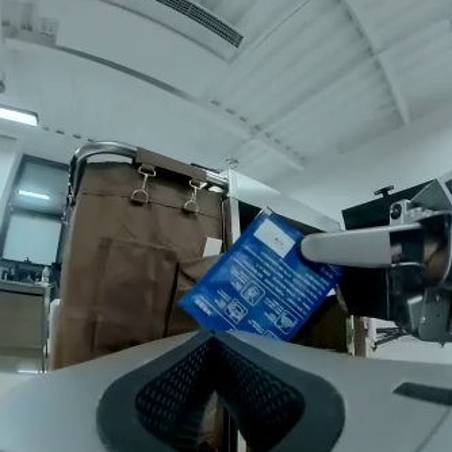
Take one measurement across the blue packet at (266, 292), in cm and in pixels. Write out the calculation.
Physical span ≈ 9.3 cm
Endpoints: (225, 255), (302, 325)
Span in the image = sqrt((302 - 225)^2 + (325 - 255)^2) = 104 px
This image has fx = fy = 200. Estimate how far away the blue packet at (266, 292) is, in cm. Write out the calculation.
Distance = focal length * physical span / span in the image = 200 * 9.3 / 104 = 17.9 cm
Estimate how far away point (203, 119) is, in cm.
255.3
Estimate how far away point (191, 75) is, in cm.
163.2
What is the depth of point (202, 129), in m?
2.741
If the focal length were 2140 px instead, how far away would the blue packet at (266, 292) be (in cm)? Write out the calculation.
Distance = focal length * physical span / span in the image = 2140 * 9.3 / 104 = 191.4 cm
